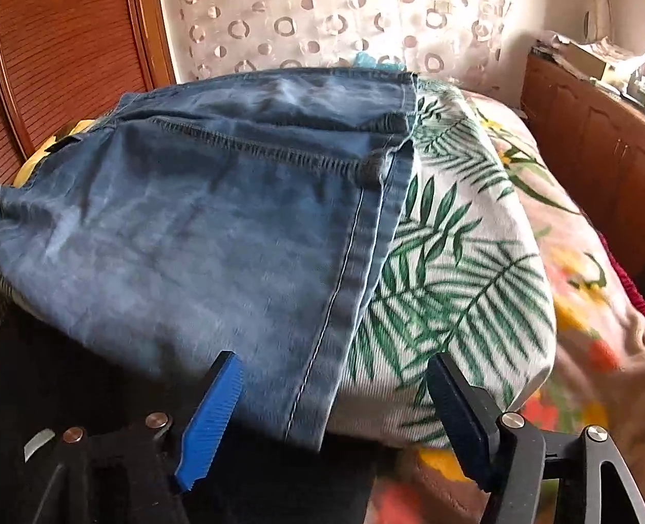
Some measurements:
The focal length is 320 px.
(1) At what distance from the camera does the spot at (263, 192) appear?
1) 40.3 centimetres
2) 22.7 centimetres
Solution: 2) 22.7 centimetres
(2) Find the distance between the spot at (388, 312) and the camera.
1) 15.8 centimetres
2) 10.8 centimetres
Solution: 1) 15.8 centimetres
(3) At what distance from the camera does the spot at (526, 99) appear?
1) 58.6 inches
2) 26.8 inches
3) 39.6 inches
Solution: 1) 58.6 inches
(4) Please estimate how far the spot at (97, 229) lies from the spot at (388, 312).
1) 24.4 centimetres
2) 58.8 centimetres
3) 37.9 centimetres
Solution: 1) 24.4 centimetres
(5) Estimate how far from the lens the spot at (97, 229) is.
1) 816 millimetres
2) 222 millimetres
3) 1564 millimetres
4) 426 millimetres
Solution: 2) 222 millimetres
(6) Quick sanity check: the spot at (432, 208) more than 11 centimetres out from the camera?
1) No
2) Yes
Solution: 2) Yes
